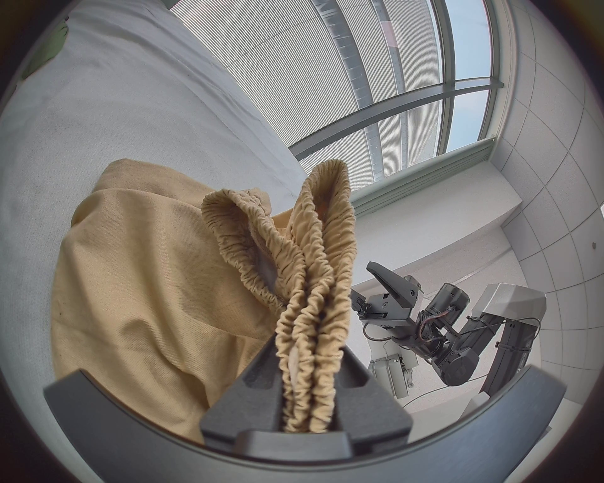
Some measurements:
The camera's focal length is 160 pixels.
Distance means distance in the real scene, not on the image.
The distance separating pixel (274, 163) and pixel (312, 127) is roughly 840 mm.
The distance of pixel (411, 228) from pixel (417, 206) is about 294 mm.
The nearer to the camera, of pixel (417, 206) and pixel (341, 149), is pixel (341, 149).
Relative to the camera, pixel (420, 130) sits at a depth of 1174 mm.
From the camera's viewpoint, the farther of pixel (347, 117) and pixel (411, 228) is pixel (411, 228).
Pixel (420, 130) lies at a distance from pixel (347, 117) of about 796 mm.
